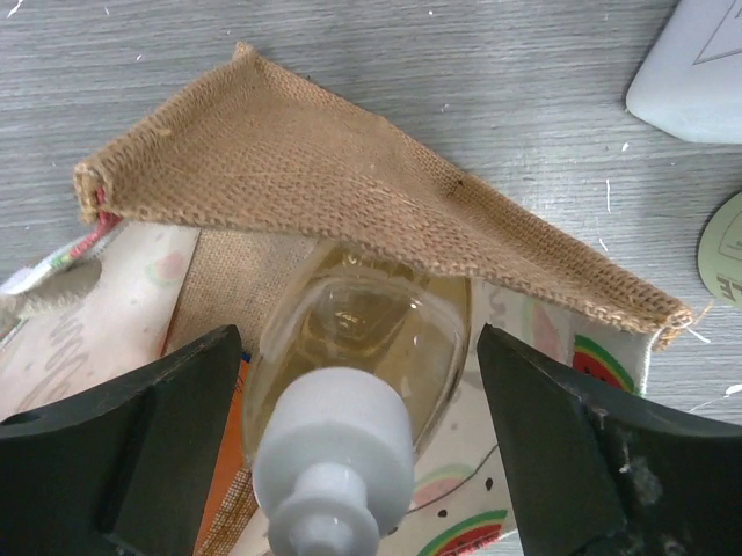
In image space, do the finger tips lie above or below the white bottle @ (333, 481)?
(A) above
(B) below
A
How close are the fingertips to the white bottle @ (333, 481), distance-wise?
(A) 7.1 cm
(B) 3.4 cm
A
